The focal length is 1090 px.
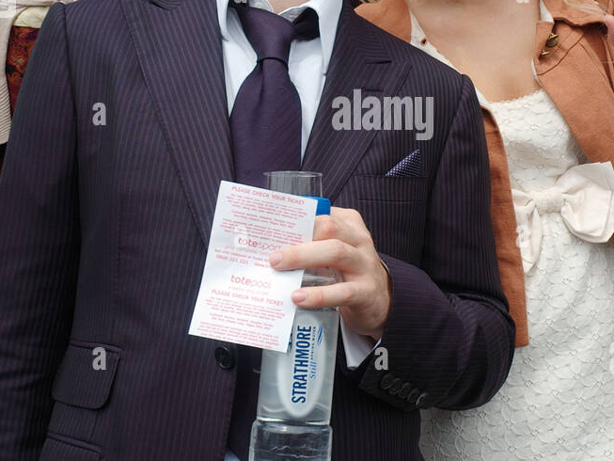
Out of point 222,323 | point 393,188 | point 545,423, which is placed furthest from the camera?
point 545,423

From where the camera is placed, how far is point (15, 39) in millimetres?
4881

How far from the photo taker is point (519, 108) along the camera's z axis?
2.38 meters

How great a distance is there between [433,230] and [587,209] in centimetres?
53

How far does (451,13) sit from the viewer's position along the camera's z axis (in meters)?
2.54

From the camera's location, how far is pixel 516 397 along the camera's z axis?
2.32m

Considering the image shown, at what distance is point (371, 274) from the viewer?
1.64 meters

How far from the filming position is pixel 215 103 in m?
1.85

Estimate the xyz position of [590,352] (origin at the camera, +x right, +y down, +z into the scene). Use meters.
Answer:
(0.61, 0.26, 2.33)

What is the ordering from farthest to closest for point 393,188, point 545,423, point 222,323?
point 545,423, point 393,188, point 222,323

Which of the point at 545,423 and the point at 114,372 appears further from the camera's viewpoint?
the point at 545,423

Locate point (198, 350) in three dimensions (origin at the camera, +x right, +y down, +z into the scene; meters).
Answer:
(-0.17, 0.19, 1.75)

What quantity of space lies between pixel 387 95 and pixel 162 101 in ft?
1.34

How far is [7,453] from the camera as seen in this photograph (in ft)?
5.93

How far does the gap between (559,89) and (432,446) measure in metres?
0.83

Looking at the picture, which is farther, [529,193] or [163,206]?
[529,193]

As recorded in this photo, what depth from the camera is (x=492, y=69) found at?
2.44 metres

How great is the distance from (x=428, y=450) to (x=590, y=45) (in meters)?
0.99

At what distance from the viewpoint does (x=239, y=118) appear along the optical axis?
1864 millimetres

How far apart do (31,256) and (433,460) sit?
1036mm

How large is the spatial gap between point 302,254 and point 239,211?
0.38ft

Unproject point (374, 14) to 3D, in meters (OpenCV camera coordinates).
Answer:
(0.16, -0.50, 2.51)

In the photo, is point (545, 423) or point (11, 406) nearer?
point (11, 406)
